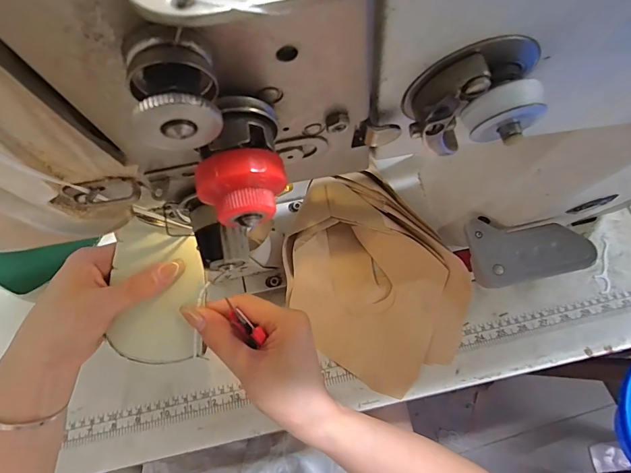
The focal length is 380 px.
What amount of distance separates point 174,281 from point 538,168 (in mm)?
278

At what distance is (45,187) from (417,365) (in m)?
0.38

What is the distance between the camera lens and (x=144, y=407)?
411 mm

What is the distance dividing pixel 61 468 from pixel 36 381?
17.4 cm

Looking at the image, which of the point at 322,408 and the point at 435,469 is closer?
the point at 322,408

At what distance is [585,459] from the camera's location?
1071 millimetres

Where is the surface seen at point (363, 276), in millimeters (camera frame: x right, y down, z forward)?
(57, 47, 448)

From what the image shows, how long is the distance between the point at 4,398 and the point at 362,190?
35.2 cm

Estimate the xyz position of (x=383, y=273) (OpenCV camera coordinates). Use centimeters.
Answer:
(8.1, 4.3, 44.8)

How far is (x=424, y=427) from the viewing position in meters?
1.14

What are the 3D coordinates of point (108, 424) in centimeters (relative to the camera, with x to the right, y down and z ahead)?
(-22.0, 20.0, 40.6)

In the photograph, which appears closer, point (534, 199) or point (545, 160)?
point (545, 160)

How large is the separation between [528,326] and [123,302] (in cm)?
41.4

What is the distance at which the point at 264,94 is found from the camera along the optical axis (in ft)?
0.32

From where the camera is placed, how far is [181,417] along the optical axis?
0.41 meters

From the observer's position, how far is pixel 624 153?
221mm

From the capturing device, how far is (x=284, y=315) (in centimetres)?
27.7

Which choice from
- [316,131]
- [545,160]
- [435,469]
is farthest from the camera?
[435,469]

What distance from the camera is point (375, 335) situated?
428 millimetres

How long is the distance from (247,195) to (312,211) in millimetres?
312

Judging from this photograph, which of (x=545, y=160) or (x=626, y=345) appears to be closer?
(x=545, y=160)

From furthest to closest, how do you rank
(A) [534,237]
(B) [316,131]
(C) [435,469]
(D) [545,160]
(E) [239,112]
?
(A) [534,237]
(C) [435,469]
(D) [545,160]
(B) [316,131]
(E) [239,112]

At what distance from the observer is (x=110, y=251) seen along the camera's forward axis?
281 mm
